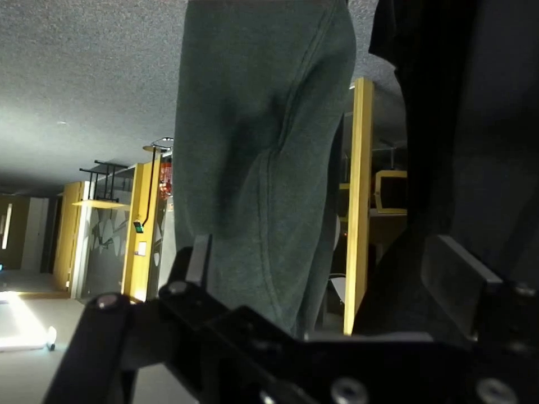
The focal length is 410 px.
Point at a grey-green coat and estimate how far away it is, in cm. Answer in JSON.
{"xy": [260, 141], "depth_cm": 21.2}
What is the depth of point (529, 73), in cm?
25.8
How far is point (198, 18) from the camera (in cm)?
21.5
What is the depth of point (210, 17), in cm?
20.9
